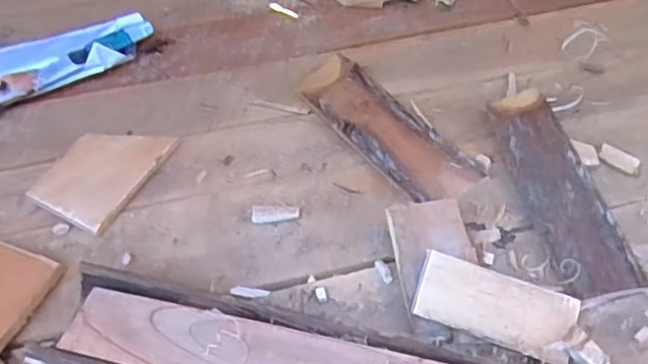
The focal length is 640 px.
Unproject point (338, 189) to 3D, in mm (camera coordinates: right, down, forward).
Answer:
(16, 8, 682)

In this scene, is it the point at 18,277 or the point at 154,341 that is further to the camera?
the point at 18,277

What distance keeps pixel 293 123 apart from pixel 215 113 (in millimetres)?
93

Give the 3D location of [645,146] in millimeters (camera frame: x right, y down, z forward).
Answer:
(361, -39, 715)

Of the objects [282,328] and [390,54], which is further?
[390,54]

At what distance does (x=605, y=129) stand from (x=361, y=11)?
0.348 m

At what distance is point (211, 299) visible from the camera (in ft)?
1.811

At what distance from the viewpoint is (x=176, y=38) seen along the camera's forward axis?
0.834m

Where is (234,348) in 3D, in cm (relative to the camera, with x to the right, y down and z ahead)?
(-7.2, 13.4, 51.3)

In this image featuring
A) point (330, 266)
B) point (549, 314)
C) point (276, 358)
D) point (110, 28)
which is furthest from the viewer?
point (110, 28)

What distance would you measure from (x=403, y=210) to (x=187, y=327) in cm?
23.2

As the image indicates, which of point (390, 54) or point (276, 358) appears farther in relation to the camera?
point (390, 54)

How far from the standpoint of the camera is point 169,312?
53.6 cm

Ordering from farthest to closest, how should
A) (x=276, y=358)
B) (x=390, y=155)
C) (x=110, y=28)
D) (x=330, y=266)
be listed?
(x=110, y=28) > (x=390, y=155) > (x=330, y=266) > (x=276, y=358)

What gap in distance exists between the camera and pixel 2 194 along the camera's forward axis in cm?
68.2

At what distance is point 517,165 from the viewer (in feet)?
2.218

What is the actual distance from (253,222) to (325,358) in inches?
7.52

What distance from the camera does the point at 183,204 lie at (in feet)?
2.207

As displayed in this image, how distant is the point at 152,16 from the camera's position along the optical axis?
33.94 inches

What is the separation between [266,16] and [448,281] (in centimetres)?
46.5

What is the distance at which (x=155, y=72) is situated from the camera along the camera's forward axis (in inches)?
31.31

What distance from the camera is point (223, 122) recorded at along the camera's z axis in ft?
2.440

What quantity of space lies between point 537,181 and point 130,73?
498 millimetres
